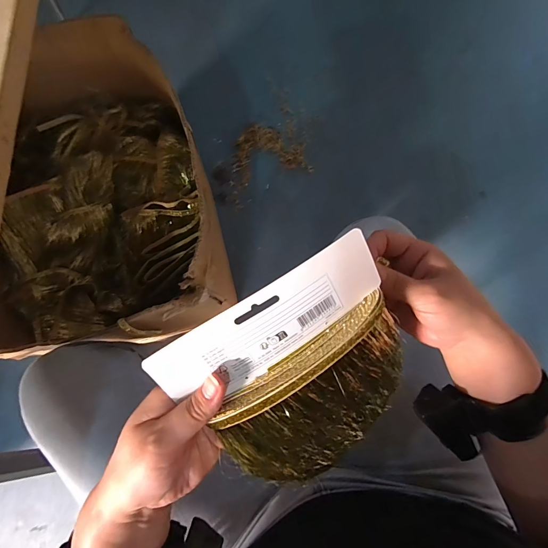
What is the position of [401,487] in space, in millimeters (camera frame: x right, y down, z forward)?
(145, 242, 381)

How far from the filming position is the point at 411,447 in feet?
1.323

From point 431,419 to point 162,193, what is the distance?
622 mm

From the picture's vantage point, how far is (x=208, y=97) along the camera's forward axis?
1126 mm

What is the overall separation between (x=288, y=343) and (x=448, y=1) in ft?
5.139

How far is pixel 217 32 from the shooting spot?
1.130 meters

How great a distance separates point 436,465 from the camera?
390 millimetres

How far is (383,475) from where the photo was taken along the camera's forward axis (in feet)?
1.295

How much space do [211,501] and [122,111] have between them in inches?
30.32

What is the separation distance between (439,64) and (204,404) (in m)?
1.498

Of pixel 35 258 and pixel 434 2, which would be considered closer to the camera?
pixel 35 258

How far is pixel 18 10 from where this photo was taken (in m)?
0.309

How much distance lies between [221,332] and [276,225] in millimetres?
877

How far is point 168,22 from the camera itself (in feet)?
3.646

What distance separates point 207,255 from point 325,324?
0.363m

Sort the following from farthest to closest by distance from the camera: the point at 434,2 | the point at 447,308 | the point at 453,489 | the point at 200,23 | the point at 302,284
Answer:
the point at 434,2, the point at 200,23, the point at 453,489, the point at 447,308, the point at 302,284

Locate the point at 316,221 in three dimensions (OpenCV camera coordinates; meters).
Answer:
(0.137, -0.169, 1.074)

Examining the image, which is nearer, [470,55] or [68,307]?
[68,307]

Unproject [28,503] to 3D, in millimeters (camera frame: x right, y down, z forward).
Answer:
(-658, 617, 902)

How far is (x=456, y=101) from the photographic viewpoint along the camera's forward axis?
1251 millimetres

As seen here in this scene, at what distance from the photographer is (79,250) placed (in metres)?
0.663

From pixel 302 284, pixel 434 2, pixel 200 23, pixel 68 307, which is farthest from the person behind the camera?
pixel 434 2

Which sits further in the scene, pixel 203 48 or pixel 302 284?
pixel 203 48
